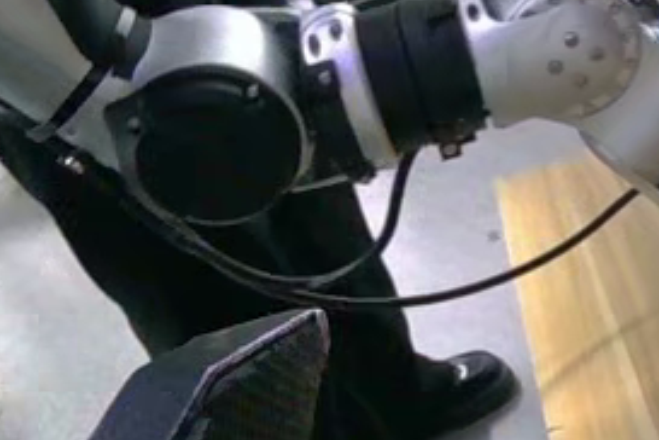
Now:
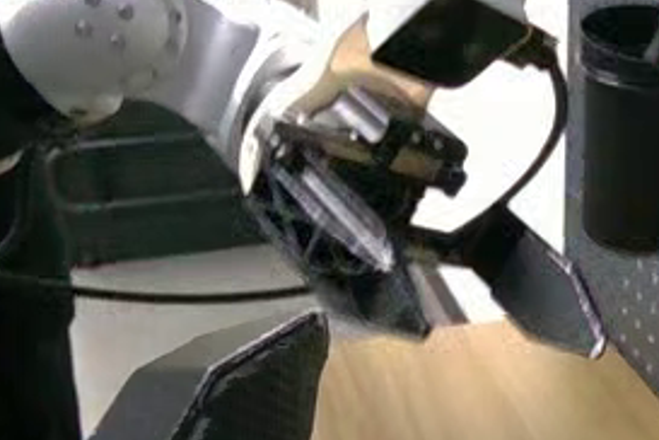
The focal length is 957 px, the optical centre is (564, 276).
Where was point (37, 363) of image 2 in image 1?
[337, 207]
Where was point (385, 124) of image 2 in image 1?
moved
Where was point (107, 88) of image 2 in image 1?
moved
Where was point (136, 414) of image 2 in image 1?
on the gripper
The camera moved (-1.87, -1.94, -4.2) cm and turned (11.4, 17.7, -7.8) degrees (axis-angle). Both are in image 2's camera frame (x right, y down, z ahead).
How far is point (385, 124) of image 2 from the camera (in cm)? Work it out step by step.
Match in image 1: it moved, so can't triangulate
Depth by eye ≈ 34.8 cm
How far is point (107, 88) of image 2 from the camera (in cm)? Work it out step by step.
Match in image 1: it moved, so can't triangulate
Depth by eye ≈ 37.7 cm
